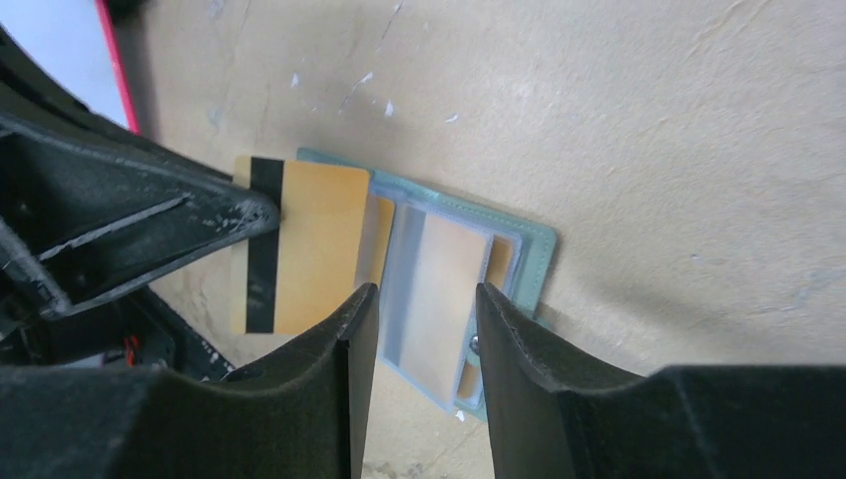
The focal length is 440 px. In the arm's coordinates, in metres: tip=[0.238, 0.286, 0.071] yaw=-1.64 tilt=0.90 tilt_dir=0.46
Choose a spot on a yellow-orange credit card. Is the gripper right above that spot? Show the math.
Yellow-orange credit card: at (294, 263)
Where the gripper would land: (487, 266)
Gap right in the picture ≈ -0.071 m
Gap up in the picture ≈ 0.002 m
Picture right, in the arm's axes = (cos(yaw), sin(yaw)) = (cos(-1.64), sin(-1.64)) = (-0.069, -0.998)
Picture up, in the arm's axes = (-sin(yaw), cos(yaw)) = (0.998, -0.069)
Move = gap right * picture right + gap up * picture up = -0.071 * (-0.069, -0.998) + 0.002 * (0.998, -0.069) = (0.007, 0.071) m
Goal = tip + move = (0.238, 0.286) + (0.007, 0.071) = (0.245, 0.357) m
Distance to move = sqrt(0.007^2 + 0.071^2) = 0.071 m
Lined up (within 0.02 m)? 0.071 >= 0.02, so no
